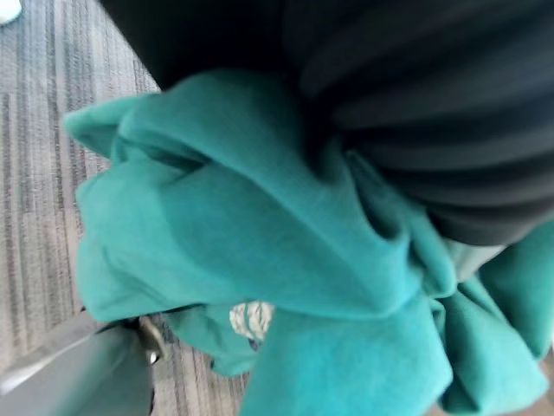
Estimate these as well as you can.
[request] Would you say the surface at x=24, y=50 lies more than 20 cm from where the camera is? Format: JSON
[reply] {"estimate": true}
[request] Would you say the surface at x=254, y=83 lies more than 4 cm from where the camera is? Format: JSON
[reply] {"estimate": true}
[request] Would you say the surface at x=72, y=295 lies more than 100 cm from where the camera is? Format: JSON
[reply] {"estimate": false}
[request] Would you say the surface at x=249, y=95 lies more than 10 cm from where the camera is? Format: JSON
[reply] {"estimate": false}
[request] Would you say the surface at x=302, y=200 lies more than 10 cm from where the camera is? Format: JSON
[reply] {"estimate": false}
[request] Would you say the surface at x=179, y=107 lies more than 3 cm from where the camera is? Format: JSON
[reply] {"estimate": true}
